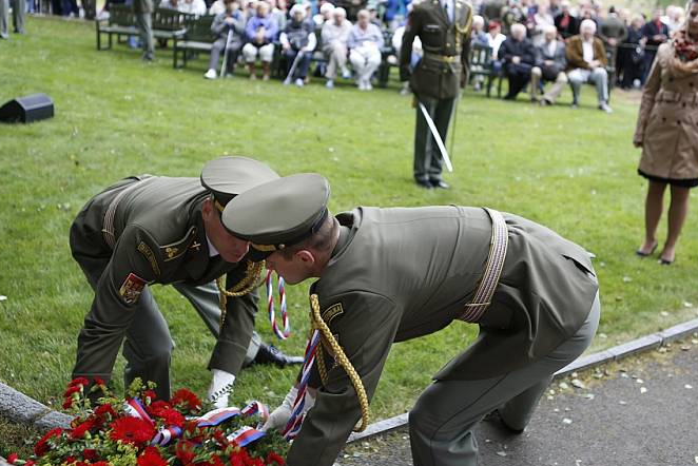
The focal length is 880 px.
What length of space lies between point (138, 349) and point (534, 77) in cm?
1555

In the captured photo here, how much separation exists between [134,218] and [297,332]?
7.52 ft

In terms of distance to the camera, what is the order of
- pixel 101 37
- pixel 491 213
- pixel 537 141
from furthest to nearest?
1. pixel 101 37
2. pixel 537 141
3. pixel 491 213

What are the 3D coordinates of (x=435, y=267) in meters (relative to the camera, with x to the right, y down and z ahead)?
(0.32, 0.12, 3.20)

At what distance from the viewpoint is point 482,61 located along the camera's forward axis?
19438 millimetres

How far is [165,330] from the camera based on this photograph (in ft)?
14.8

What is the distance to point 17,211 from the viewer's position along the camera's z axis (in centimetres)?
761

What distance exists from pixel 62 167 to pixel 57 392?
4.76 meters

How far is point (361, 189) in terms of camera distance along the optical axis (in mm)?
9385

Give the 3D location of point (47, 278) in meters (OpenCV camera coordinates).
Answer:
(-2.16, 0.33, 6.31)

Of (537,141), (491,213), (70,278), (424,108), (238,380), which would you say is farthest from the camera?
(537,141)

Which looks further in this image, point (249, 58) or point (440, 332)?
point (249, 58)

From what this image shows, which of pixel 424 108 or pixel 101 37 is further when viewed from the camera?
pixel 101 37

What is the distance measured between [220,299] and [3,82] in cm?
1031

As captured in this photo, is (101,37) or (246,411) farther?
(101,37)

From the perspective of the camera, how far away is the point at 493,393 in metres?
3.55

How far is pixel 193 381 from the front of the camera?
5138mm

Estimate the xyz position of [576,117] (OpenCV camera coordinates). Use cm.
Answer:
(430, -218, 1651)

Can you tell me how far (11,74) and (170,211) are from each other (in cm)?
1152

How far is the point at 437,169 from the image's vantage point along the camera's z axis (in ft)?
33.1

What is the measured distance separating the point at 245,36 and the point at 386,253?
15698mm

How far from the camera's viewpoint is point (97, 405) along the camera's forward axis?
12.0ft

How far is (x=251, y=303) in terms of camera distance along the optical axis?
177 inches
